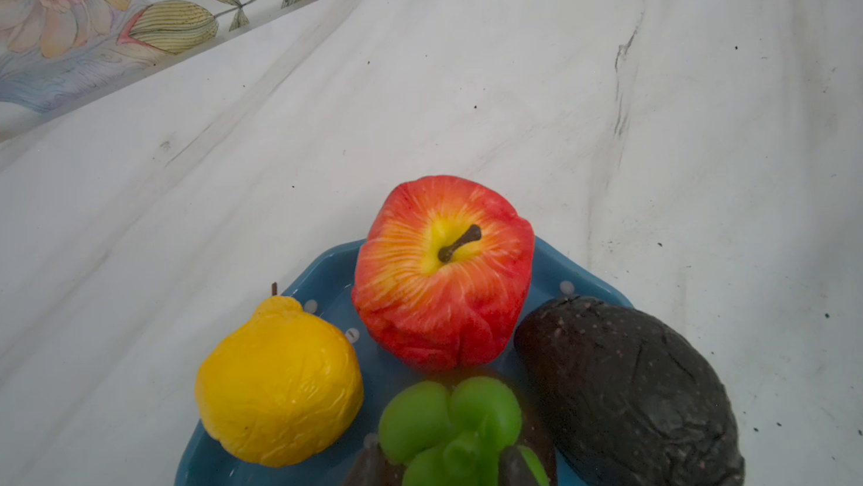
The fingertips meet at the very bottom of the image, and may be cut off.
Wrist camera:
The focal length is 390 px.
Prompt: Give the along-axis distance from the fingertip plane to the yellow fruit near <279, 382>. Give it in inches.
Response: 1.2 inches

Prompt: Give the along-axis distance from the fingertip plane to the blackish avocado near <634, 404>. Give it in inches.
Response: 0.9 inches

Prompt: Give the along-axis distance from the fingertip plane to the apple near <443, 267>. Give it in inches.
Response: 1.9 inches

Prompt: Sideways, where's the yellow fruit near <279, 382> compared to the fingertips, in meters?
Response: Left by 0.050 meters

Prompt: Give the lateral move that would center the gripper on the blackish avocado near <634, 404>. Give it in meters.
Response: Right by 0.057 meters

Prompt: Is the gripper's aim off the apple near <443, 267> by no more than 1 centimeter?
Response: No

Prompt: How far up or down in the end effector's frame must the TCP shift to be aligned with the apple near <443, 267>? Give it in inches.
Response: Up by 1.0 inches

